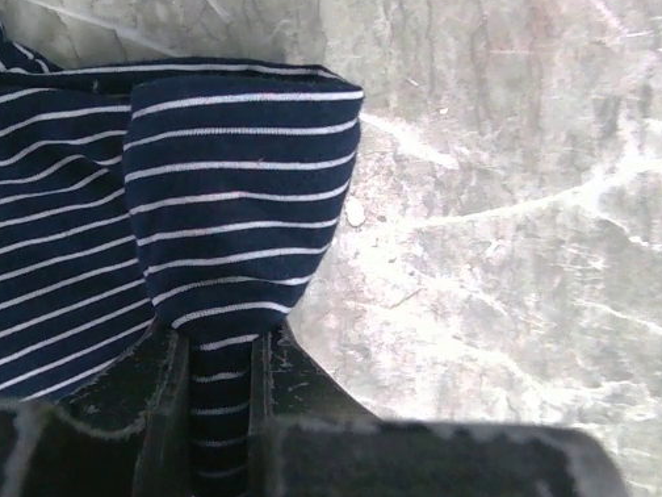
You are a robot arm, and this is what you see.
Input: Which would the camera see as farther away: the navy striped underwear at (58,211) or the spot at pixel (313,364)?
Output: The more distant is the navy striped underwear at (58,211).
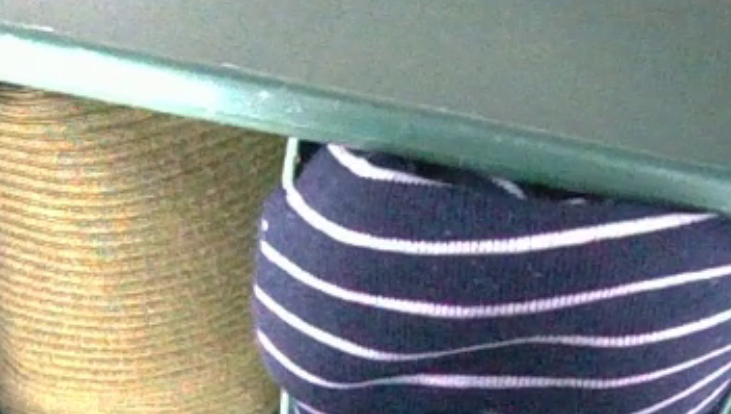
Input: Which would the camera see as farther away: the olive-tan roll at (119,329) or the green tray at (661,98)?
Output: The more distant is the olive-tan roll.
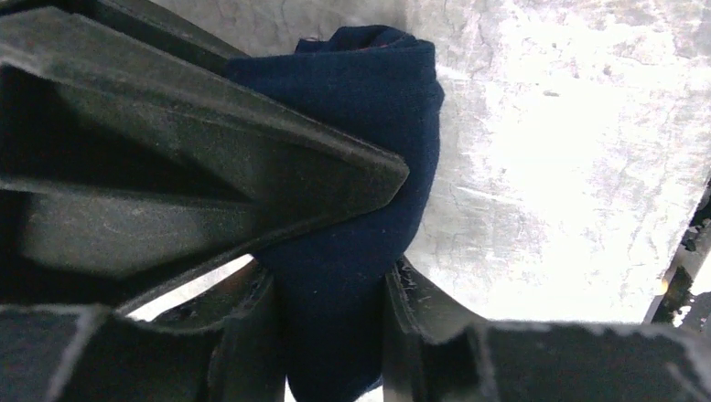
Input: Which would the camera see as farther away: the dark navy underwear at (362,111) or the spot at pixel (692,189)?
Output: The more distant is the spot at pixel (692,189).
